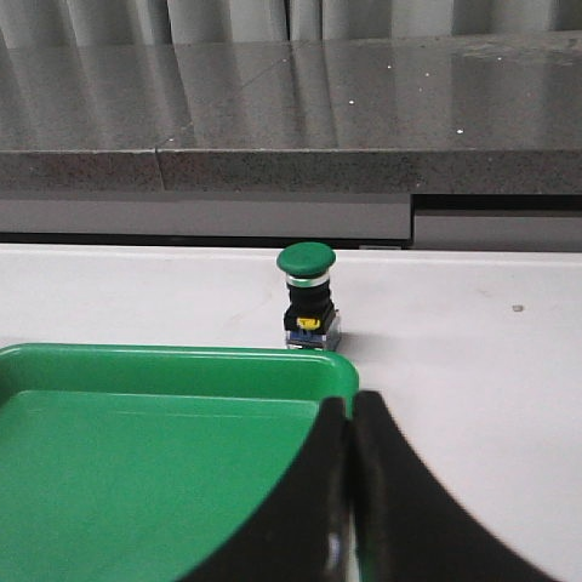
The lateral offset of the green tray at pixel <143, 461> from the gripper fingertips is 0.12 metres left.
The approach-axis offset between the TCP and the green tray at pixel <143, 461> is 0.18 metres.
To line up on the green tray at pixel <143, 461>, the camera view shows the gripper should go down.
